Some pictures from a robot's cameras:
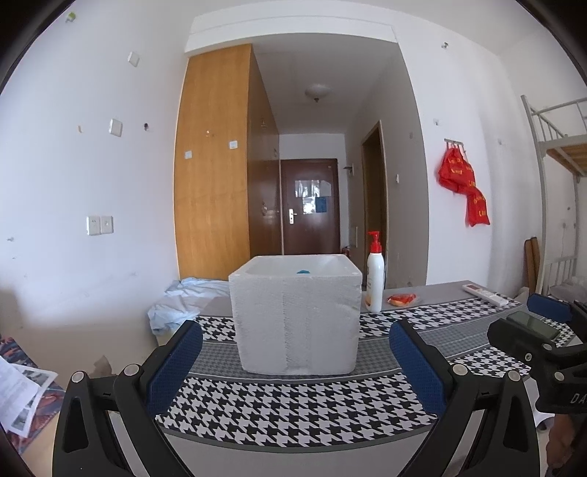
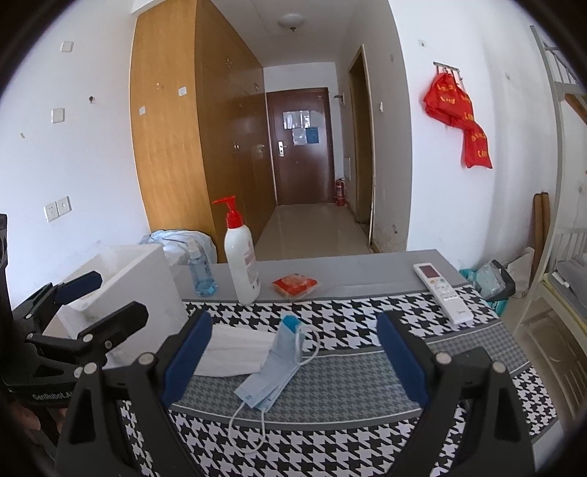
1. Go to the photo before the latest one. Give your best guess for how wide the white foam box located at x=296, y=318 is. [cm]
17.5
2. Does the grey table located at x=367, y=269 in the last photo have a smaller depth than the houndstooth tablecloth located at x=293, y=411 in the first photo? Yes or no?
No.
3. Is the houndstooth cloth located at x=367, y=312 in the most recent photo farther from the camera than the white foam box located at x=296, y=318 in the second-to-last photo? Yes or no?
Yes.
